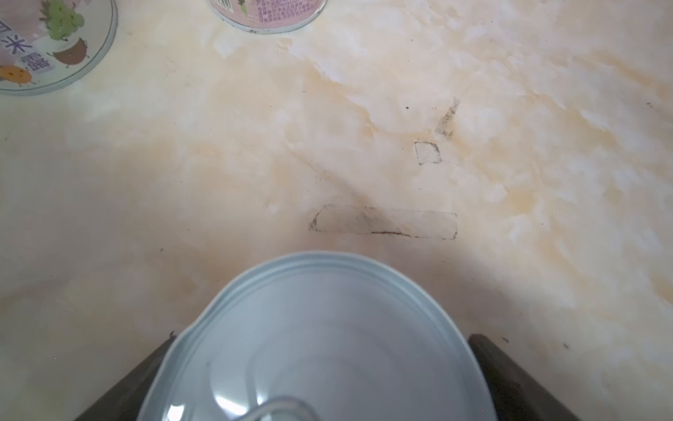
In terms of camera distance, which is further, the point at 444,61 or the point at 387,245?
the point at 444,61

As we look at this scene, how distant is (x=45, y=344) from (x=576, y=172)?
0.814 ft

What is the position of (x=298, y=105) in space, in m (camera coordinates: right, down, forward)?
(-0.020, -0.050, 0.146)

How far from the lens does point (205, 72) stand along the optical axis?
0.470 feet

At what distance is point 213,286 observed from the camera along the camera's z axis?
4.87 inches

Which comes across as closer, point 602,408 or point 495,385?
point 495,385

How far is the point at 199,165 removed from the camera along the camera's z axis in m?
0.133

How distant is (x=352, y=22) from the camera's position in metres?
0.161

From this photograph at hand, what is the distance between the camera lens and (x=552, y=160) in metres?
0.158

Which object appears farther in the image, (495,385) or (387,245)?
(387,245)

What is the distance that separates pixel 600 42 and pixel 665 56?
0.043 meters

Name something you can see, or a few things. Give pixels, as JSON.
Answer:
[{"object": "white-lidded can", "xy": [308, 348]}]

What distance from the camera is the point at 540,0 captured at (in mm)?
182

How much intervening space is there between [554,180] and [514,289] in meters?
0.058

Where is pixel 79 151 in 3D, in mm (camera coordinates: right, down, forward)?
(-117, -25, 127)

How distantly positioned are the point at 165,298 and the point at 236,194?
0.049 meters

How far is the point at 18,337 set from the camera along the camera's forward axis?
111 millimetres

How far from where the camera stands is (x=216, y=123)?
13.8 cm
